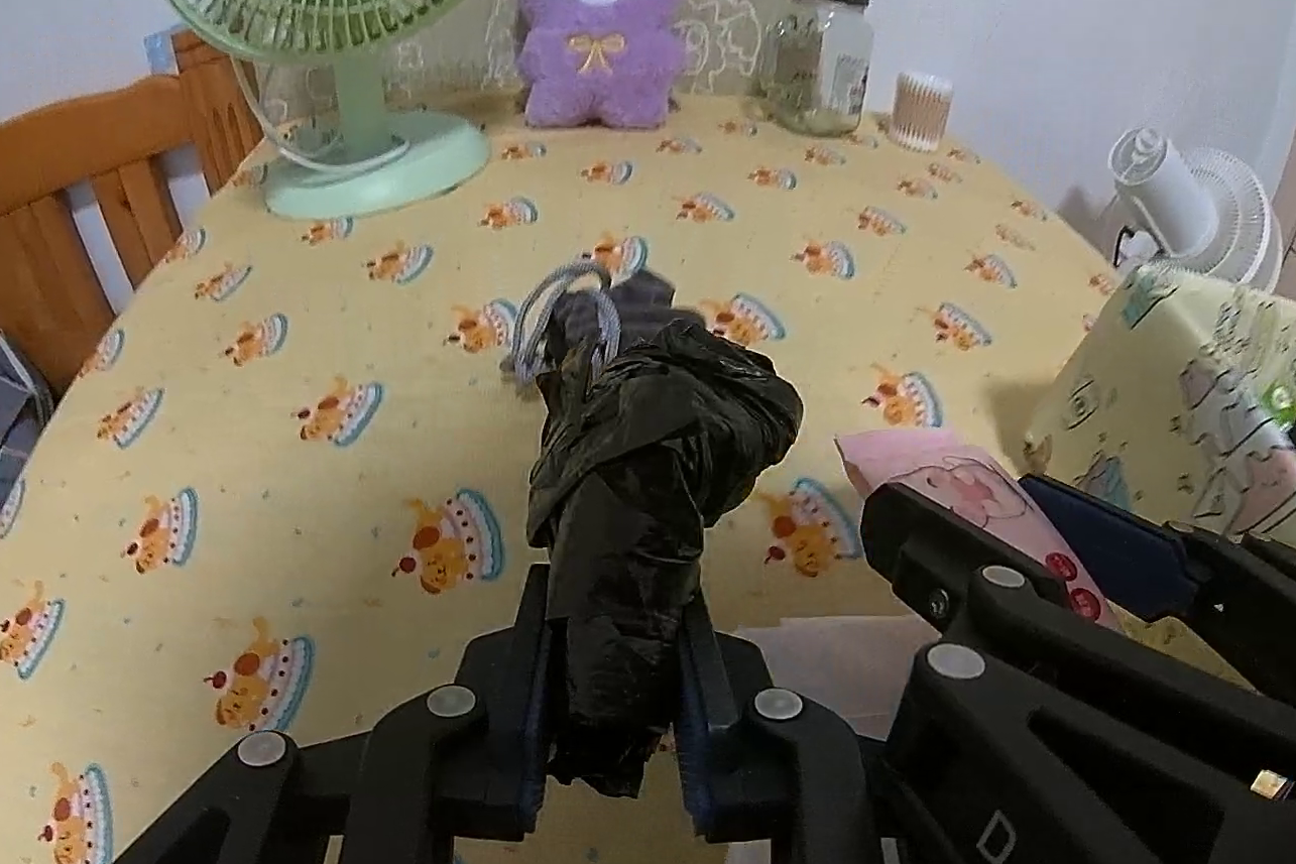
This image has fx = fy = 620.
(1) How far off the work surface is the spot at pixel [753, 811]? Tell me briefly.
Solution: Relative to the work surface, the height of the spot at pixel [753, 811] is 0.088 meters.
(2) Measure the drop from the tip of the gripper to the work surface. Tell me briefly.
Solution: The fingertips are 0.047 meters off the work surface.
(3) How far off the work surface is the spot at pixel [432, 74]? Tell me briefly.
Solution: The spot at pixel [432, 74] is 0.033 meters above the work surface.
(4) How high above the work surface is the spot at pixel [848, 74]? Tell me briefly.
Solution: Measured up from the work surface, the spot at pixel [848, 74] is at 0.061 meters.
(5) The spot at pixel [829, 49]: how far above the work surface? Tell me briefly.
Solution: Relative to the work surface, the height of the spot at pixel [829, 49] is 0.081 meters.
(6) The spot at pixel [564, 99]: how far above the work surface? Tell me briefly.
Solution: The spot at pixel [564, 99] is 0.026 meters above the work surface.
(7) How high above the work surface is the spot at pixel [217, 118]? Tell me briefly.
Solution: The spot at pixel [217, 118] is 0.038 meters above the work surface.
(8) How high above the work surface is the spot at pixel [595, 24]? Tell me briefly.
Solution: The spot at pixel [595, 24] is 0.089 meters above the work surface.
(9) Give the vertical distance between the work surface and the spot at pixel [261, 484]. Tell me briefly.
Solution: The spot at pixel [261, 484] is 0.000 meters above the work surface.
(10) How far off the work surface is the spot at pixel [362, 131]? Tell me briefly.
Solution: Relative to the work surface, the height of the spot at pixel [362, 131] is 0.037 meters.
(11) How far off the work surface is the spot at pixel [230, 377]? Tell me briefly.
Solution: Measured up from the work surface, the spot at pixel [230, 377] is at 0.000 meters.
